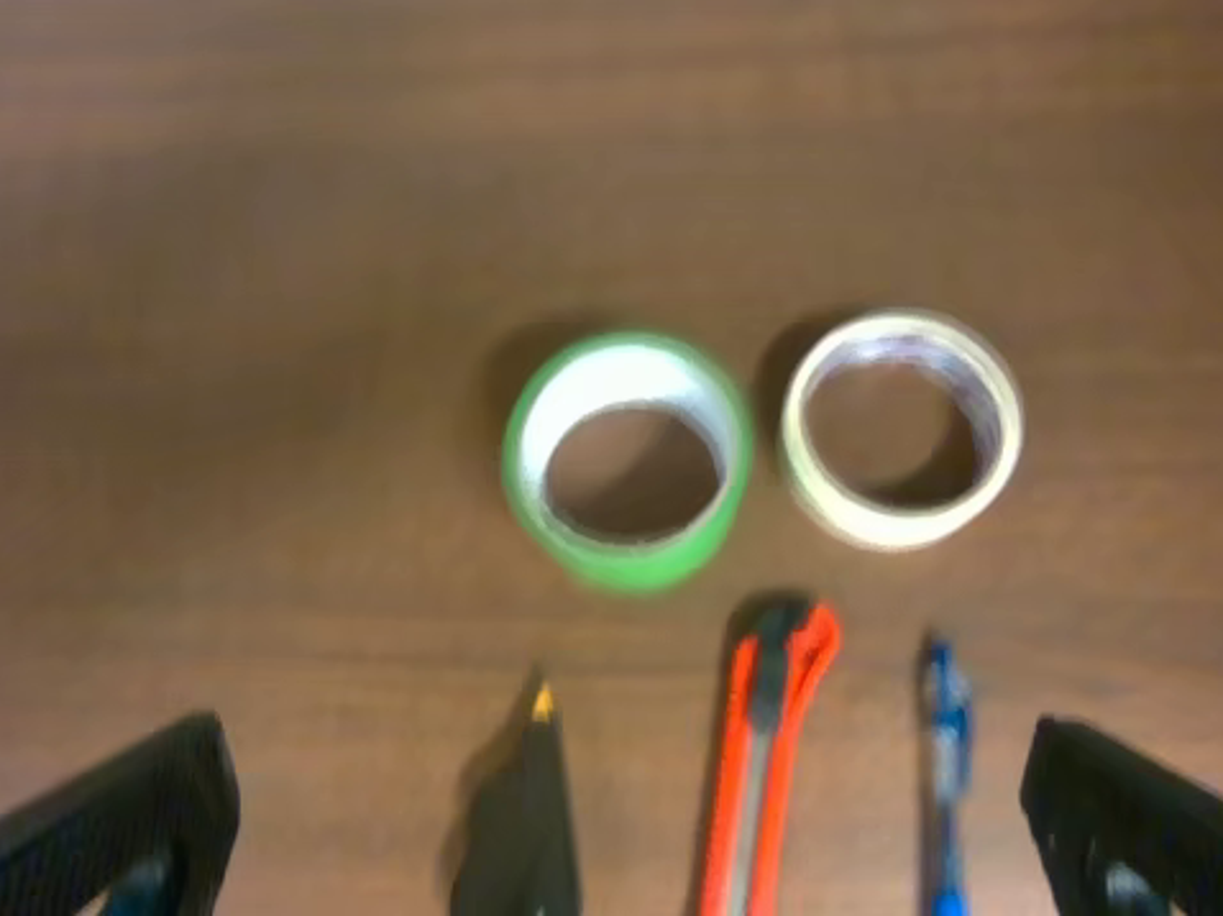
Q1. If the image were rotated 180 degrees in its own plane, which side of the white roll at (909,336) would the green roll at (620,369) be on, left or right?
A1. right

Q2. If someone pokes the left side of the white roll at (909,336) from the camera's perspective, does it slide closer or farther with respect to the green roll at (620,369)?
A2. farther

